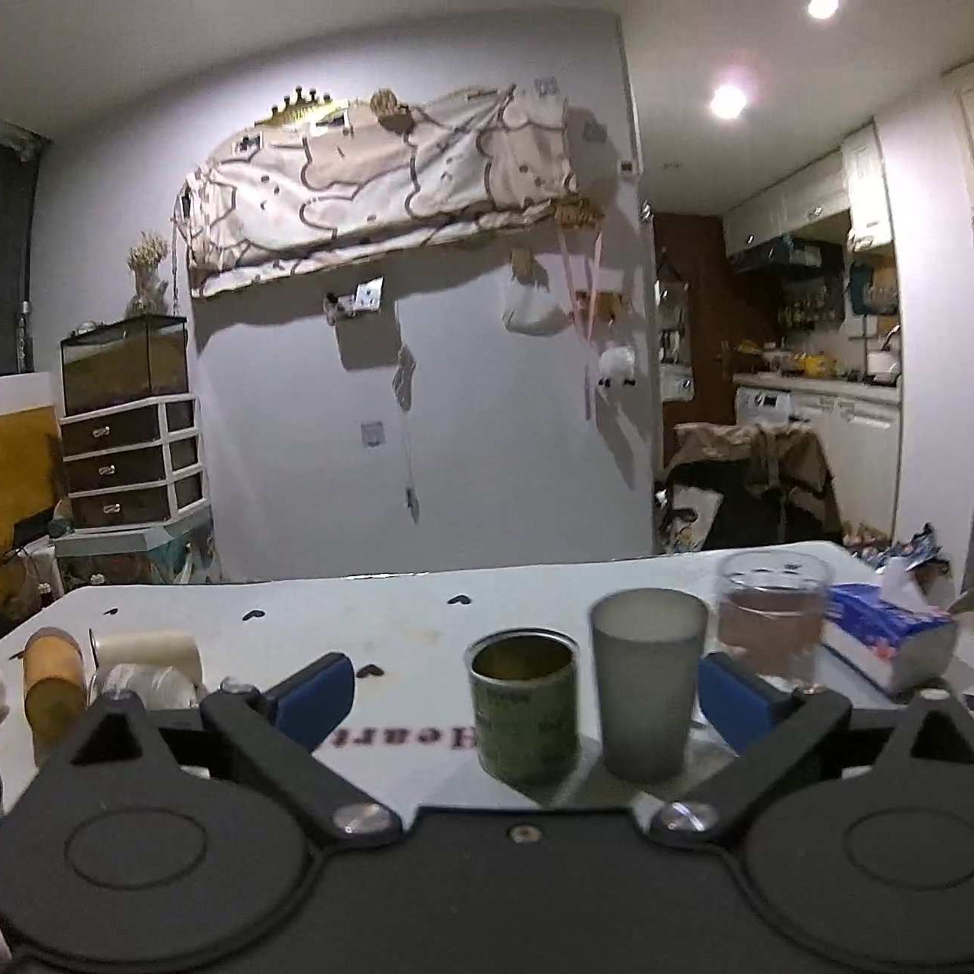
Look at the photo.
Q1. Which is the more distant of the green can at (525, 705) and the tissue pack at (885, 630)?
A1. tissue pack

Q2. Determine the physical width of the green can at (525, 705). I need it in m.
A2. 0.065

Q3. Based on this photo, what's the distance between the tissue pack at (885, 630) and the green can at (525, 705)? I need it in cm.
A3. 28.4

